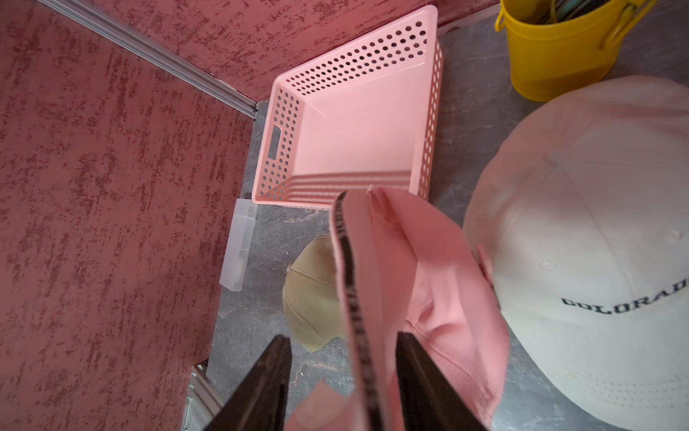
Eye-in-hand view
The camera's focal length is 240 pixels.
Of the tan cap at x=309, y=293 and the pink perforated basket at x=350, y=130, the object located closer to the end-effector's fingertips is the tan cap.
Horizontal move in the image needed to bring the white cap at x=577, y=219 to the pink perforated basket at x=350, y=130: left.
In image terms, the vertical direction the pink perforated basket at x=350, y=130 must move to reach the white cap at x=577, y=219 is down.
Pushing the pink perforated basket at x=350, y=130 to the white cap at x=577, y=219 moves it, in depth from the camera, closer
